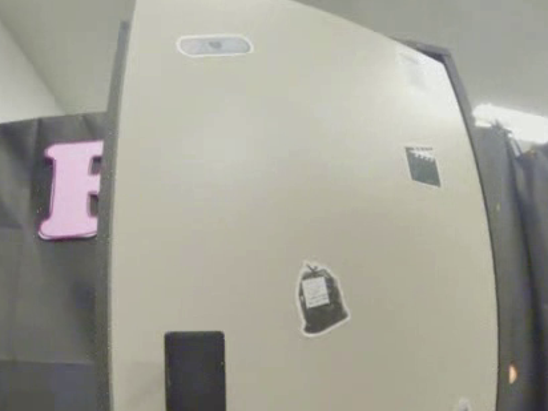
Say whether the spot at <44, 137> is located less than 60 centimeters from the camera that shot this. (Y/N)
N

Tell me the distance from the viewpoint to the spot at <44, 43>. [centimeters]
221.1 centimeters

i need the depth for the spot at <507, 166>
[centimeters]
135.1 centimeters

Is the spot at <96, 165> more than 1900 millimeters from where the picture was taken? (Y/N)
N

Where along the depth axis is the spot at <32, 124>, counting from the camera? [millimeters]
1168 millimeters

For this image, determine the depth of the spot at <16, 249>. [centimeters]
96.2 centimeters

